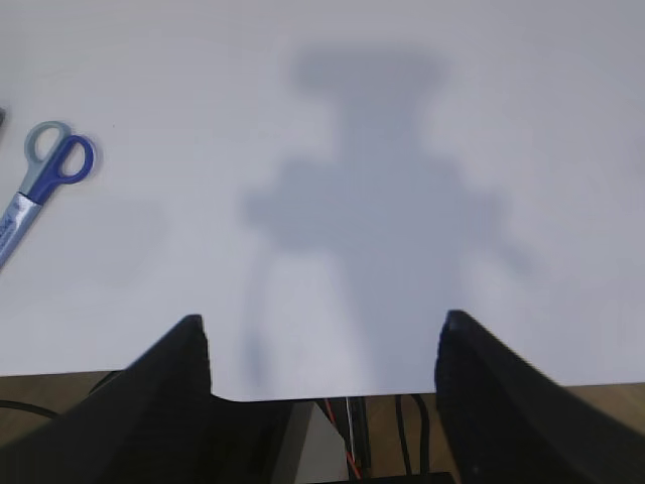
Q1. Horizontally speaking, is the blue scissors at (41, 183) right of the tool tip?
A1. Nope

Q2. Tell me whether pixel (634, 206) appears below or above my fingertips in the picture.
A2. Above

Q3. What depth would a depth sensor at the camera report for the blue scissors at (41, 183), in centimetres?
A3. 34.2 cm

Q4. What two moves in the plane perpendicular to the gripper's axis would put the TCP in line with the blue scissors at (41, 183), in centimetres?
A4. Left 18.6 cm / down 4.4 cm

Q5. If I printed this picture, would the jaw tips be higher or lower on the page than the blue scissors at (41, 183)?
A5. Lower

